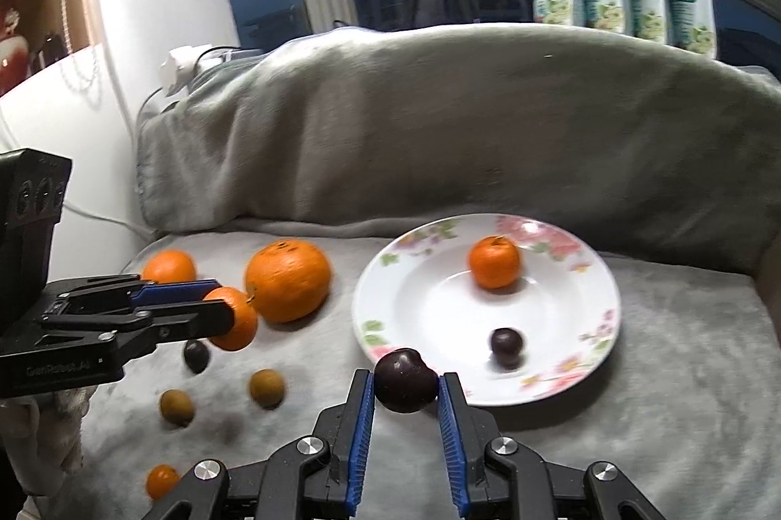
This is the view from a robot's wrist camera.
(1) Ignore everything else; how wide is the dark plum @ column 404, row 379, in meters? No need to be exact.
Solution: 0.02 m
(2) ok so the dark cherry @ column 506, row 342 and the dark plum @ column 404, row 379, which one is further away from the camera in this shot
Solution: the dark cherry
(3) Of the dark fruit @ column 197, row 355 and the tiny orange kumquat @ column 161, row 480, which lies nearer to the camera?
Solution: the tiny orange kumquat
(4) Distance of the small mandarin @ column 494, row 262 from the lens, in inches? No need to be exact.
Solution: 9 in
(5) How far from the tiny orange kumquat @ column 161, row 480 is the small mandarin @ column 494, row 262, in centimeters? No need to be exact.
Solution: 27 cm
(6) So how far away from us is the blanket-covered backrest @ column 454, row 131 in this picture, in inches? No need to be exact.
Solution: 10 in
